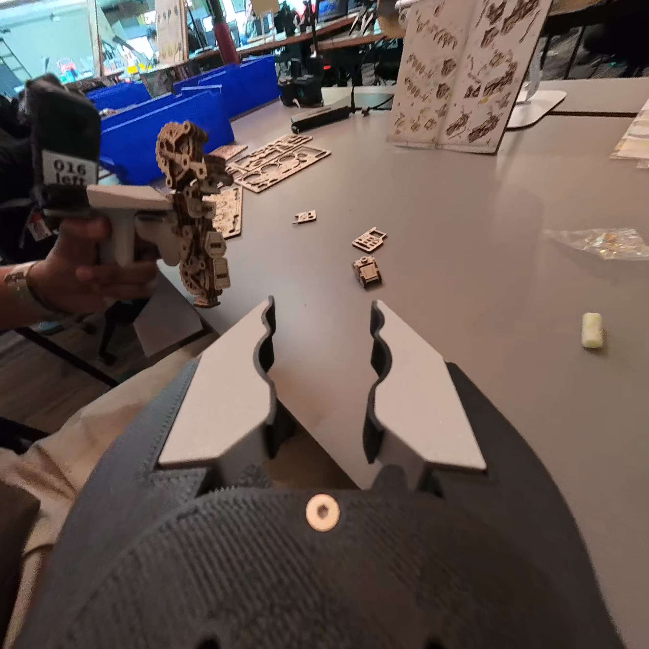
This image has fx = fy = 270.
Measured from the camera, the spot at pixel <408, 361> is 91 mm away.
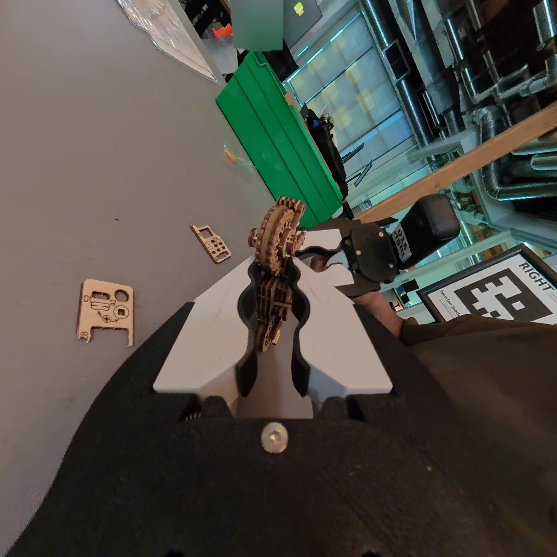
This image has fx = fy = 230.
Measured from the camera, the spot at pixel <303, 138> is 385 mm away.
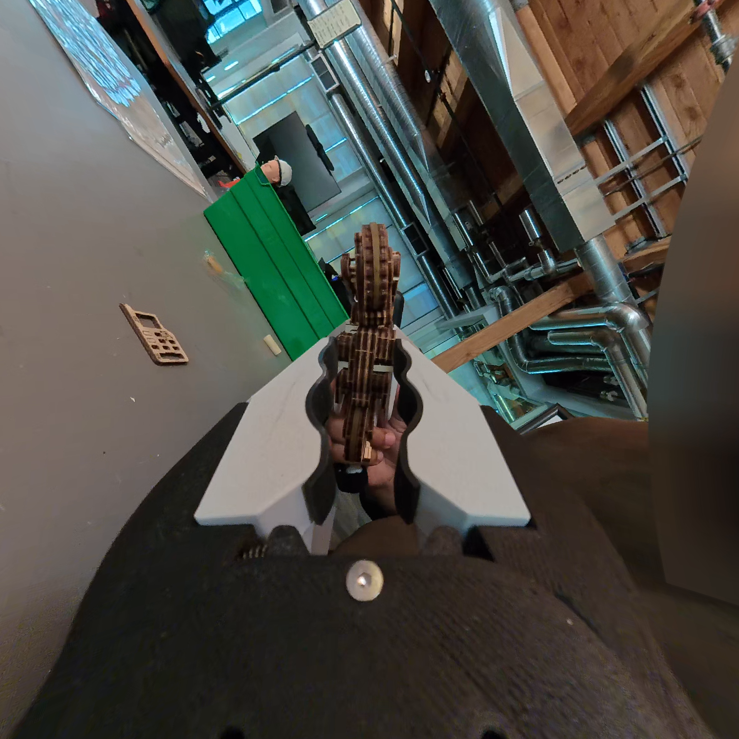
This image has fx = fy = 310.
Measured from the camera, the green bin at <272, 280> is 436 mm away.
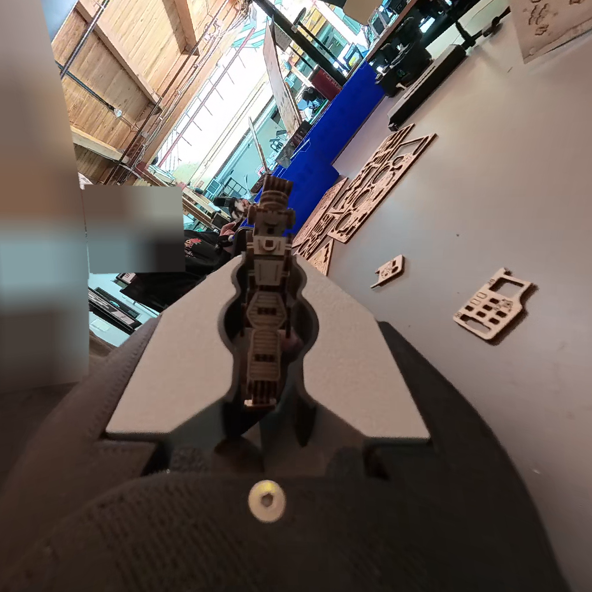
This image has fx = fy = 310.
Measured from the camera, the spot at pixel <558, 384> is 128 mm away.
